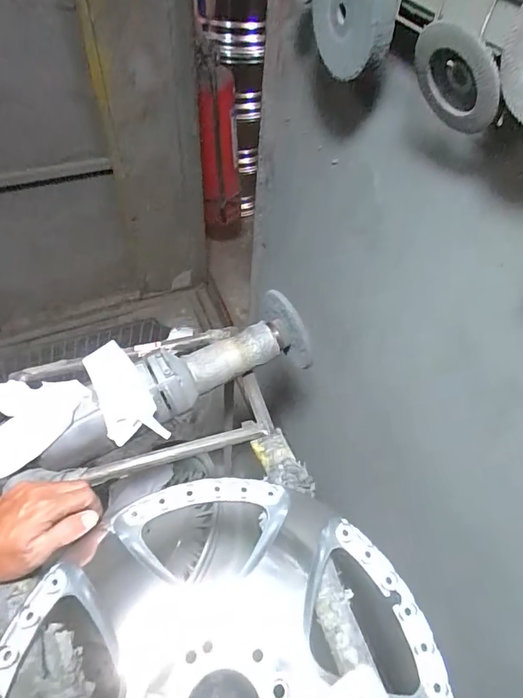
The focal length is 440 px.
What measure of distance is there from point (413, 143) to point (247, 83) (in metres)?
1.216

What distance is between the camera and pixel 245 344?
629mm

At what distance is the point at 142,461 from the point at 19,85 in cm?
110.0

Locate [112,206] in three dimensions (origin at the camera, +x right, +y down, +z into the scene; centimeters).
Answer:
(-47.9, -46.0, 140.1)

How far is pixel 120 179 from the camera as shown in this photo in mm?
1325

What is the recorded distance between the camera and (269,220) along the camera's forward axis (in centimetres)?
90.2

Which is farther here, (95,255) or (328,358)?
(95,255)

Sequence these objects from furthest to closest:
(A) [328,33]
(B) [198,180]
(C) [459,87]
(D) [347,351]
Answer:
(B) [198,180] > (D) [347,351] > (A) [328,33] > (C) [459,87]

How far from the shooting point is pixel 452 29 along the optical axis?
1.143 ft

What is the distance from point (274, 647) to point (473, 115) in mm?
546

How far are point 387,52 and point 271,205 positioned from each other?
17.71 inches

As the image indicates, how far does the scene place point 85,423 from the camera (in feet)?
1.768

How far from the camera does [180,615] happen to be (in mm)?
476

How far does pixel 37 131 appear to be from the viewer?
1254 mm

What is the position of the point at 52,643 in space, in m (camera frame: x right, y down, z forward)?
(-0.214, 0.300, 0.463)

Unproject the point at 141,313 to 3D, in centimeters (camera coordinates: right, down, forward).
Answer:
(-43.6, -12.9, 159.8)

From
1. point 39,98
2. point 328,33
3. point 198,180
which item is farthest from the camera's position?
point 198,180

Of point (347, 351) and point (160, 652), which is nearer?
point (160, 652)

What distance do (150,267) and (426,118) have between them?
1.219 meters

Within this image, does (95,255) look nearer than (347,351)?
No

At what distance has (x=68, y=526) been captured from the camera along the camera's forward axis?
47.2 centimetres

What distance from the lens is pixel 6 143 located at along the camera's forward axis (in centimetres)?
129.2

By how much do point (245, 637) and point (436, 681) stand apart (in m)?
0.192
